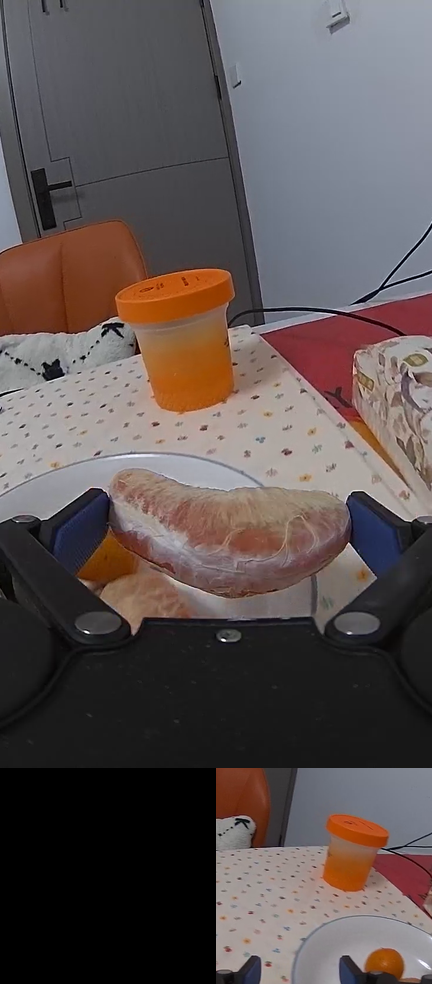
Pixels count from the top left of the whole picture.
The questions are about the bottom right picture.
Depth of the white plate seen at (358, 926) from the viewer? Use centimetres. 27.5 cm
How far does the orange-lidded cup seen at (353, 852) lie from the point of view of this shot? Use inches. 14.9 in
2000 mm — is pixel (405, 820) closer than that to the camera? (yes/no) yes
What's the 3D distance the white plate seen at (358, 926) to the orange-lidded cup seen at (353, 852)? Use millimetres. 138 mm
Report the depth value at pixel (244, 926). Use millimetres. 277 mm
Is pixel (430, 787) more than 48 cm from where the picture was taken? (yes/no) yes
